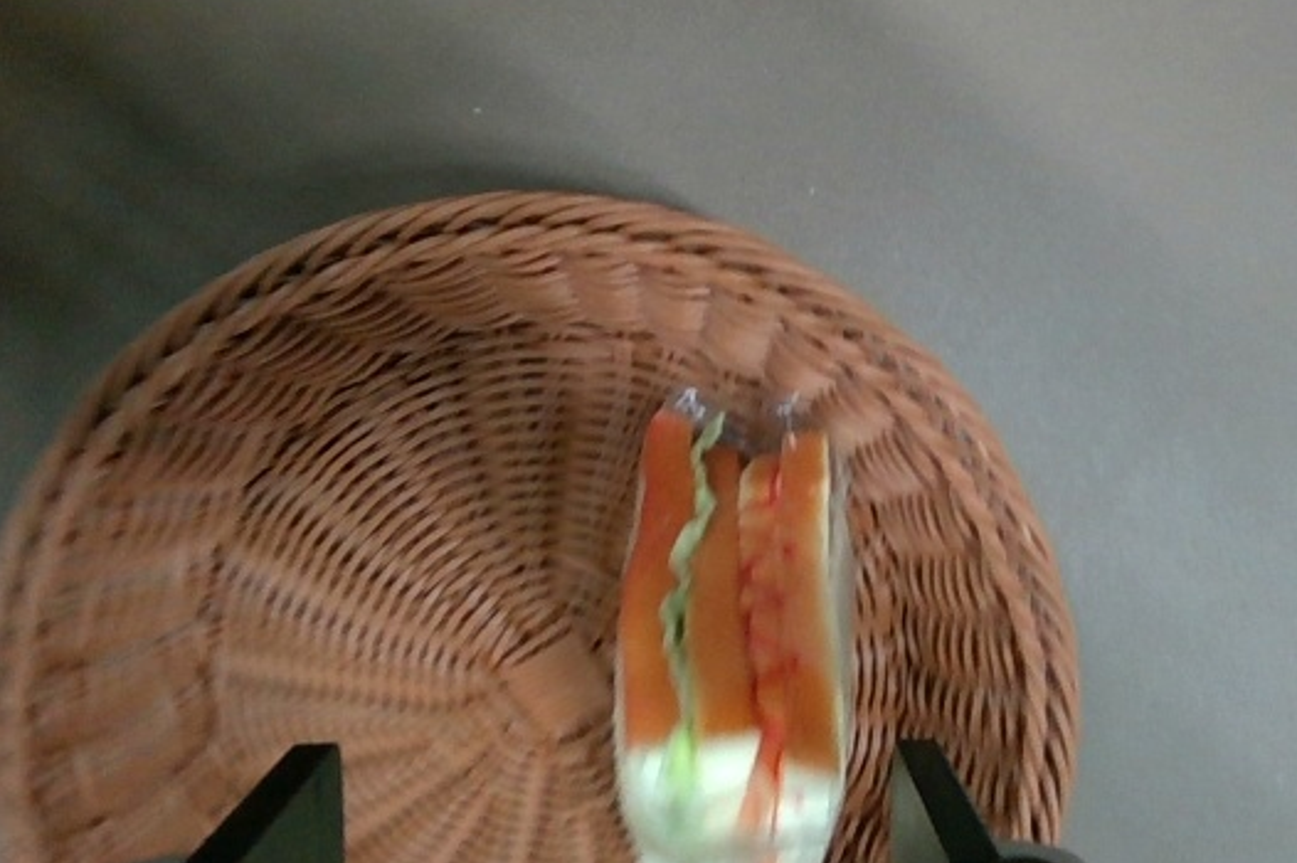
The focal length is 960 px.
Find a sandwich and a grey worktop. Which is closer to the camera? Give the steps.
Sandwich: at (728, 684), depth ~ 21.5 cm
Grey worktop: at (1189, 144), depth ~ 28.9 cm
Compare the depths: 21.5 < 28.9
Closer to the camera: sandwich
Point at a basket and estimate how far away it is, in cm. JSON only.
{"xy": [329, 585], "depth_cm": 27.7}
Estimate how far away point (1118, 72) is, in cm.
28.5
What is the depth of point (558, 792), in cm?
28.7
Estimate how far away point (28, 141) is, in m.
0.27
